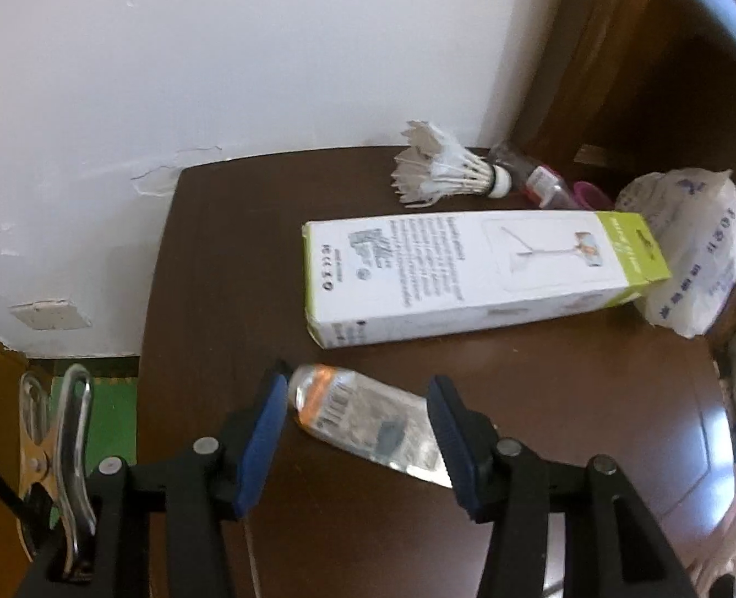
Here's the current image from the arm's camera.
Question: Which is closer: pixel (132, 186), pixel (527, 404)?
Answer: pixel (527, 404)

Question: Compute the norm of the vector from pixel (583, 444) to pixel (132, 186). Report lengths in mm. A rough figure will do.
Answer: 392 mm

Question: Is pixel (567, 375) nearer than 300 mm to the camera or not?
Answer: yes

Question: the depth at pixel (386, 8), in mm? A rough figure will do.
Answer: 157 mm

Question: please estimate depth for pixel (583, 444)
Report lengths in mm. A rough figure will do.
Answer: 153 mm

Question: Find the distance between pixel (89, 118) and the camera. Report lengths in mm. A rough figure will do.
Answer: 166 mm

